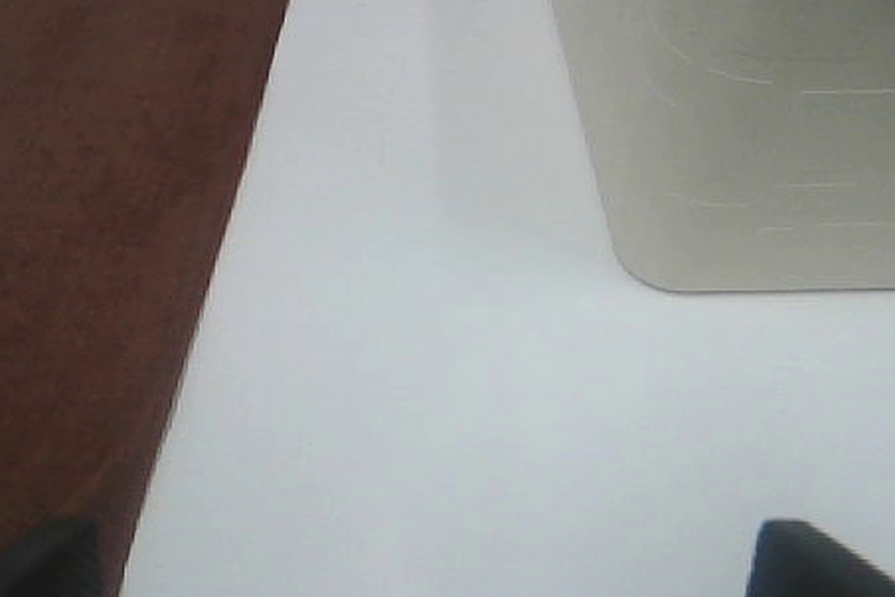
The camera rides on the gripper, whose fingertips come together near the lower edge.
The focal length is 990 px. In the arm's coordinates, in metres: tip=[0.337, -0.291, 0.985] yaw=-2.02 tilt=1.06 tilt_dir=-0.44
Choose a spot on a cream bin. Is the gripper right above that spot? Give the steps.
Cream bin: at (801, 115)
Where the gripper would land: below the picture
Error right in the picture ~ 0.142 m
Error up in the picture ~ 0.240 m
Picture right, in the arm's axes = (cos(yaw), sin(yaw)) = (cos(-2.02), sin(-2.02)) = (-0.434, -0.901)
Picture up, in the arm's axes = (-sin(yaw), cos(yaw)) = (0.901, -0.434)
Move = error right * picture right + error up * picture up = 0.142 * (-0.434, -0.901) + 0.240 * (0.901, -0.434) = (0.155, -0.232) m
Goal = tip + move = (0.337, -0.291) + (0.155, -0.232) = (0.492, -0.523) m
Length of the move = sqrt(0.155**2 + (-0.232)**2) = 0.279 m
Lined up (within 0.02 m)? 0.279 >= 0.02, so no
